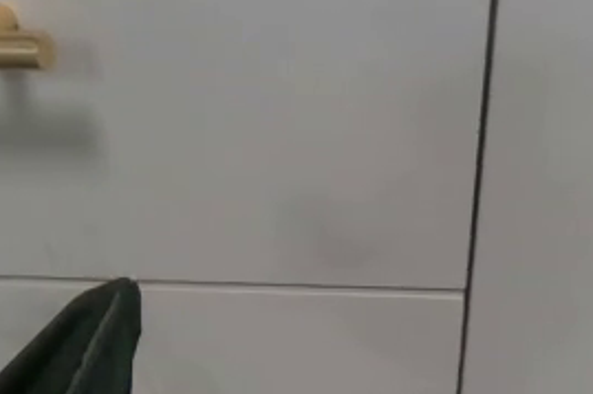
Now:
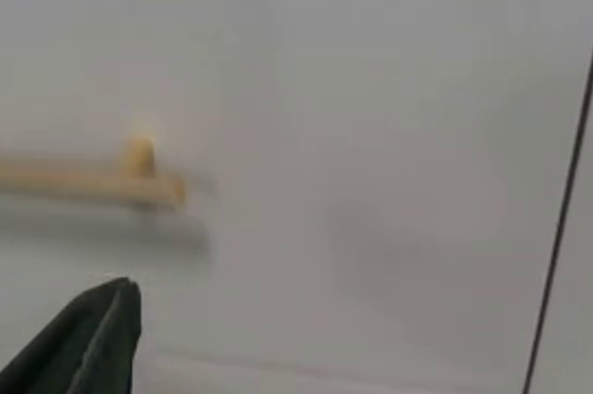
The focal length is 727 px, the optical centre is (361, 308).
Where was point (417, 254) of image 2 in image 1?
[329, 125]
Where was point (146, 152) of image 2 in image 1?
[8, 19]
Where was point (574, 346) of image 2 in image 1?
[512, 224]
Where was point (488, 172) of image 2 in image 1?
[395, 13]
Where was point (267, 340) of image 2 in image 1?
[178, 250]
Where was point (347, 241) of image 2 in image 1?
[249, 116]
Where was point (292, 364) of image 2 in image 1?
[208, 277]
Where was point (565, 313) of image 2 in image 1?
[498, 184]
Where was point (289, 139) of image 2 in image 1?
out of view
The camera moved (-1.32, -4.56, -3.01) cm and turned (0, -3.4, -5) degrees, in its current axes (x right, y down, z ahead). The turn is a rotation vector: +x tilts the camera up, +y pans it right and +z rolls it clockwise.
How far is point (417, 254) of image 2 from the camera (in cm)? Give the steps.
Same point in image 1: (329, 125)
Lens distortion: small
With the camera's turn undone = (329, 125) rotated by (0, 3.4, 5) degrees = (388, 125)
Parallax in y = 125 - 254 = -129 px
Pixels from centre = 125 - 308 = -183 px
Depth = (focal length * move down - pixels from centre * move ahead) / parallax = (727 * (-4.56) - (-183) * (-3.01)) / (-129) = (-3315.12 - 550.83) / (-129) = -3865.95 / (-129) = 30.0 cm
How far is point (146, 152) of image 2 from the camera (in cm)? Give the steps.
Same point in image 1: (8, 19)
Lens distortion: small
With the camera's turn undone = (8, 19) rotated by (0, 3.4, 5) degrees = (85, -1)
Parallax in y = -1 - 152 = -153 px
Pixels from centre = -1 - 308 = -309 px
Depth = (focal length * move down - pixels from centre * move ahead) / parallax = (727 * (-4.56) - (-309) * (-3.01)) / (-153) = (-3315.12 - 930.09) / (-153) = -4245.21 / (-153) = 27.7 cm
